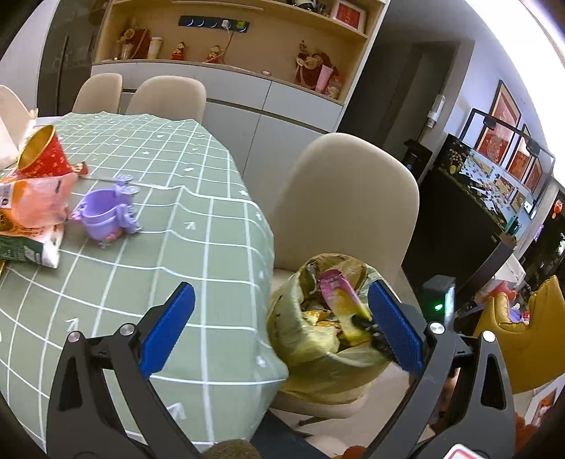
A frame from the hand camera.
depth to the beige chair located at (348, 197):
54.9 centimeters.
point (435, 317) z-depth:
17.5 centimeters.
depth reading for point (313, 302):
34.1 centimeters.
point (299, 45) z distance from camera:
101.4 centimeters.
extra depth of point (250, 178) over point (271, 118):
21.5 centimeters.
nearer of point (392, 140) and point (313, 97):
Point (313, 97).
